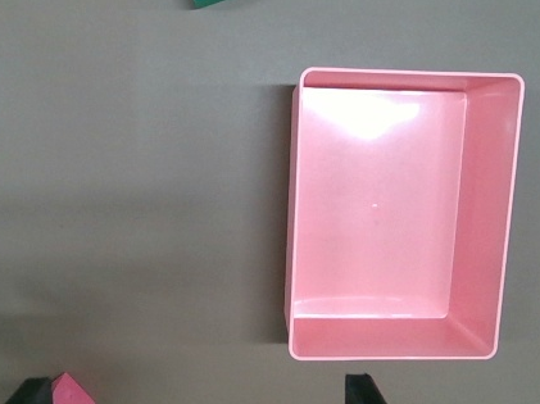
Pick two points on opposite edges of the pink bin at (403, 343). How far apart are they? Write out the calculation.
Physical size ≈ 32.6 cm
Opposite edges: (398, 359), (408, 72)
Size in the image = √((408 - 398)² + (359 - 72)²) = 287 px
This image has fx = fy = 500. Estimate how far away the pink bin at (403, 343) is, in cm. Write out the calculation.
Depth = focal length × physical size / size in the image = 500 × 32.6 / 287 = 56.8 cm
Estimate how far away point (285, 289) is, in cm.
63.9
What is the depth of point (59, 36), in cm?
59.0
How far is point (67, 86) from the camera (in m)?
0.60
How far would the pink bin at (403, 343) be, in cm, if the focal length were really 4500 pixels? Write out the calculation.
Depth = focal length × physical size / size in the image = 4500 × 32.6 / 287 = 511.1 cm
